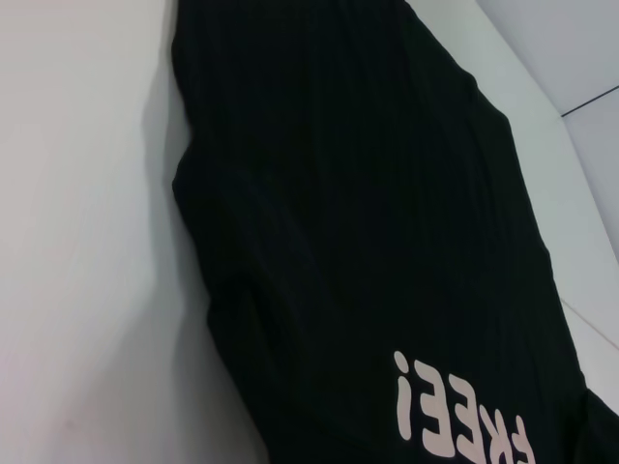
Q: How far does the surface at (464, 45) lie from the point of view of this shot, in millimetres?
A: 813 millimetres
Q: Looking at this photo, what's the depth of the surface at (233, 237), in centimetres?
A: 25.1 centimetres
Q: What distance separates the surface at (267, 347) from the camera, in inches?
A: 9.8 inches
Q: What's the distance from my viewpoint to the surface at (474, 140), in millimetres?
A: 643 millimetres
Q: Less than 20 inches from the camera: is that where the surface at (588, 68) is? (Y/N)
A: N
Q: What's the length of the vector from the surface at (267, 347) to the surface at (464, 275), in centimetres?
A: 26.6 centimetres
